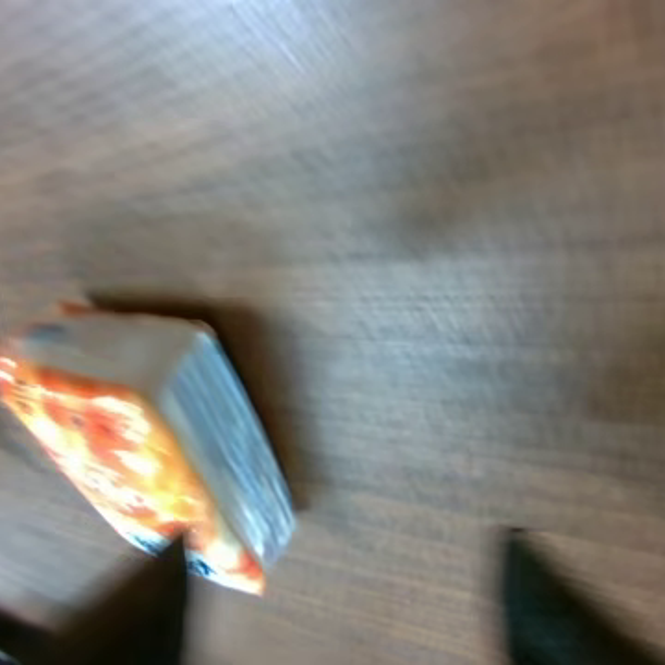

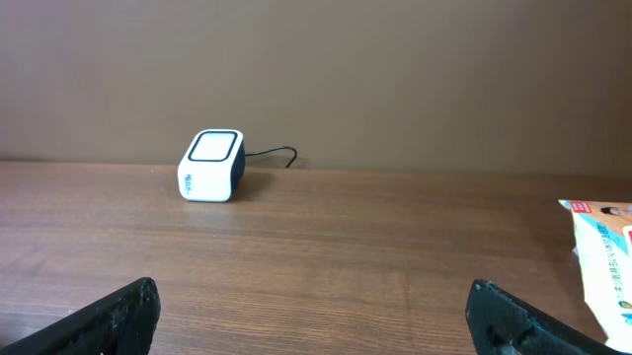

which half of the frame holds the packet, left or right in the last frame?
right
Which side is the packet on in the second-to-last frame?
left
